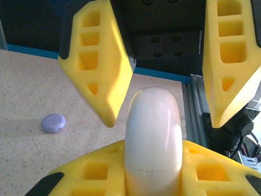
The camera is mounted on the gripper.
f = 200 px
Q1. How wide is the small lilac puck located at (53, 122) where the fingers would close on it?
(A) 31 millimetres
(B) 51 millimetres
A1. (B) 51 millimetres

